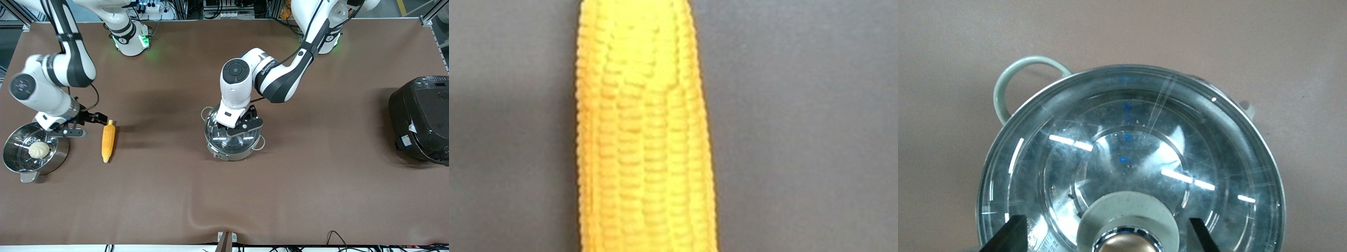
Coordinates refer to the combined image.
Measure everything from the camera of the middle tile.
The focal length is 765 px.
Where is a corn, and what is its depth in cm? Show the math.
Position in the image: (645, 196)
Edges: (578, 176), (711, 169)
Apparent size = √((711 − 578)² + (176 − 169)²) = 133 px
Physical size ≈ 4.7 cm
Distance = focal length × physical size / apparent size = 765 × 4.7 / 133 = 27.0 cm
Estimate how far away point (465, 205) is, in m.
0.301
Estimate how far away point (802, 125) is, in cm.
29.7
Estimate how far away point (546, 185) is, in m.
0.300
